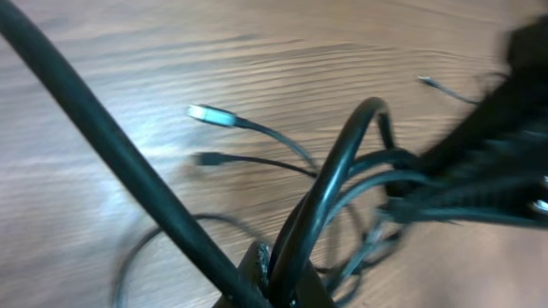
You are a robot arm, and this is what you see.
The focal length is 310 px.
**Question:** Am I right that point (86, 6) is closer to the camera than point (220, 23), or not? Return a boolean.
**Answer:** true

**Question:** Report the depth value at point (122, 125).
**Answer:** I'd estimate 276 mm.

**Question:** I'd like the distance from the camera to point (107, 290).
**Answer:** Its depth is about 250 mm.

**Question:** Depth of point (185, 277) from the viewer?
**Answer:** 281 mm or so.

